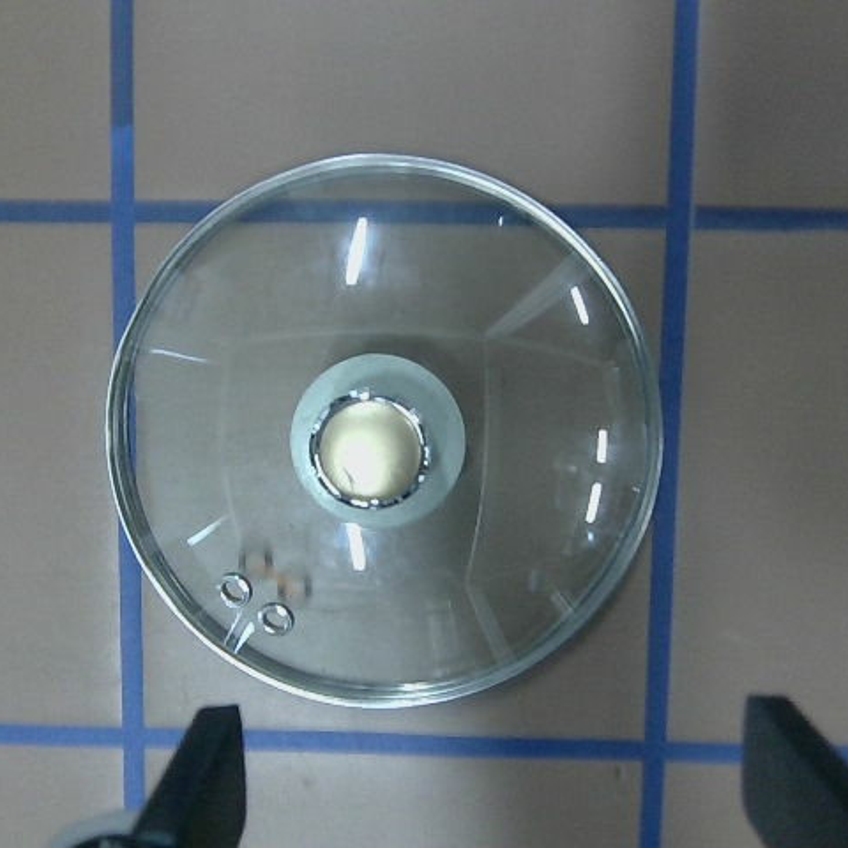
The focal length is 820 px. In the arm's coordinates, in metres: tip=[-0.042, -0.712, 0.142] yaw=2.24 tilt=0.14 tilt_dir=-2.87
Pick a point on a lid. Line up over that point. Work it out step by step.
Lid: pixel (437, 601)
Where the gripper would land: (431, 570)
Error right in the image ~ 0.002 m
Error up in the image ~ -0.013 m
Image right, in the arm's axes = (cos(yaw), sin(yaw)) = (cos(2.24), sin(2.24)) = (-0.620, 0.784)
Image up, in the arm's axes = (-sin(yaw), cos(yaw)) = (-0.784, -0.620)
Move = error right * image right + error up * image up = 0.002 * (-0.620, 0.784) + (-0.013) * (-0.784, -0.620) = (0.009, 0.010) m
New position = tip + move = (-0.042, -0.712) + (0.009, 0.010) = (-0.033, -0.702) m
Distance to move = sqrt(0.009**2 + 0.010**2) = 0.013 m
Lined up already (within 0.02 m)? 0.013 < 0.02, so yes
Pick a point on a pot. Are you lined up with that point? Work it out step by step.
Pot: pixel (207, 317)
Where the gripper would land: (431, 570)
Error right in the image ~ -0.092 m
Error up in the image ~ 0.110 m
Image right, in the arm's axes = (cos(yaw), sin(yaw)) = (cos(2.24), sin(2.24)) = (-0.620, 0.784)
Image up, in the arm's axes = (-sin(yaw), cos(yaw)) = (-0.784, -0.620)
Move = error right * image right + error up * image up = -0.092 * (-0.620, 0.784) + 0.110 * (-0.784, -0.620) = (-0.029, -0.140) m
New position = tip + move = (-0.042, -0.712) + (-0.029, -0.140) = (-0.071, -0.852) m
Distance to move = sqrt((-0.029)**2 + (-0.140)**2) = 0.143 m
Lined up (within 0.02 m)? 0.143 >= 0.02, so no
